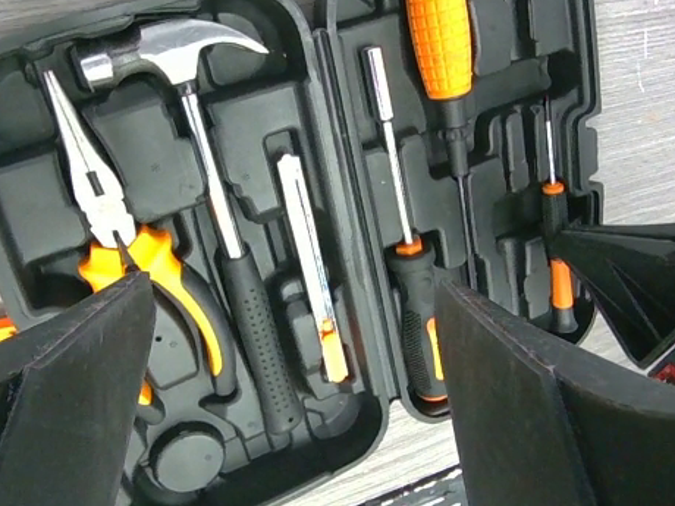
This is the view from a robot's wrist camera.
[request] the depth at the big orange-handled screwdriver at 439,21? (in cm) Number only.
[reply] 25.6
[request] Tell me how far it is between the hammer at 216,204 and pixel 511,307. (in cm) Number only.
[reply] 19.0
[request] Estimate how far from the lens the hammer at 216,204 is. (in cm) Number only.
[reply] 25.1
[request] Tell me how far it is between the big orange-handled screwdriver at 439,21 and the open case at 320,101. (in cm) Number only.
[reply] 6.8
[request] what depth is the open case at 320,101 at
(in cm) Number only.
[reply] 24.3
